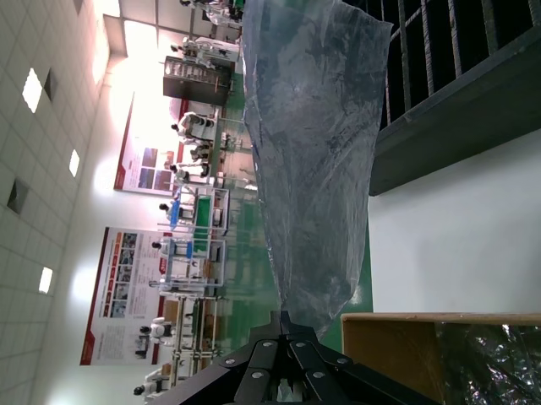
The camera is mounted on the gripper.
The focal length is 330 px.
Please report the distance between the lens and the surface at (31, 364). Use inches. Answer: 215 in or so.
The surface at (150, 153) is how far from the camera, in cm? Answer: 651 cm or so.
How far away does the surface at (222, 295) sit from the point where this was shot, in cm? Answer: It's 591 cm away.
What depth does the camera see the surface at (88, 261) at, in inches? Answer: It's 237 in away.
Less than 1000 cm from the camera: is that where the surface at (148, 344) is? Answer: yes
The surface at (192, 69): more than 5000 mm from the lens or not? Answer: yes
